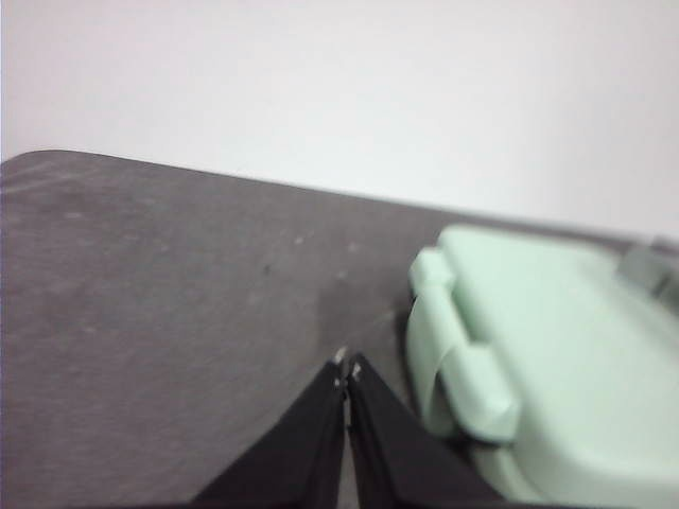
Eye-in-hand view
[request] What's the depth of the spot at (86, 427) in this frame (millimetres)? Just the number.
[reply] 274
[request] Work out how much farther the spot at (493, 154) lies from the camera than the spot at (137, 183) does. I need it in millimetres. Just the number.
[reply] 105
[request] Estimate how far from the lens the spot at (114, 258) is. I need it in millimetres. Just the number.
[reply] 445
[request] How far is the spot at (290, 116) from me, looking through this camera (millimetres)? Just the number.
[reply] 685
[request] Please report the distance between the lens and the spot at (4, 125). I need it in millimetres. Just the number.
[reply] 666
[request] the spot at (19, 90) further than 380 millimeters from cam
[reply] Yes.
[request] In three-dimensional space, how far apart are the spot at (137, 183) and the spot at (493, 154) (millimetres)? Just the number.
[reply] 506
